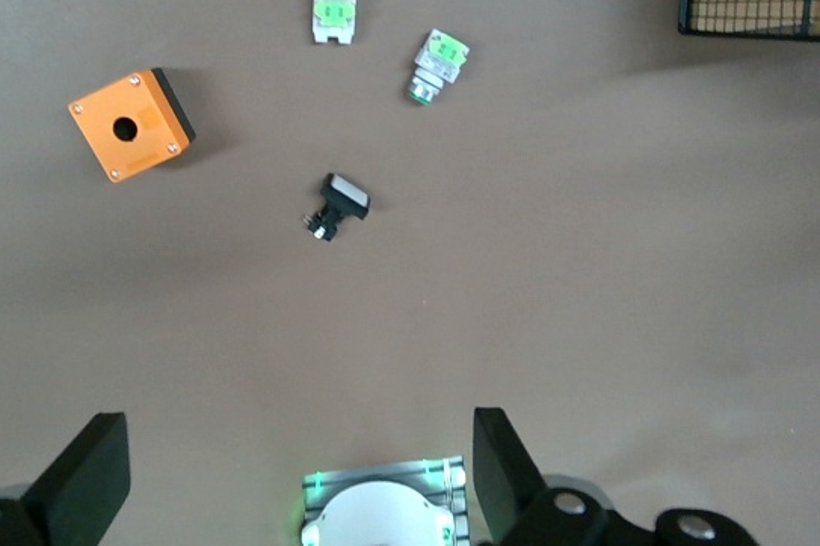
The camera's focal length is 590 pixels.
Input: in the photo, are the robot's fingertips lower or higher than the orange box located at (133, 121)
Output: lower
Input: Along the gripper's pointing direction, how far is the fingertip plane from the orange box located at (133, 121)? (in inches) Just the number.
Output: 13.7
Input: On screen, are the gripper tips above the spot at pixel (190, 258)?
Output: no
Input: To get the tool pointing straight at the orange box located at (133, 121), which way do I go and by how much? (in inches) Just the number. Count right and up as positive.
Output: (-6.7, 4.0)
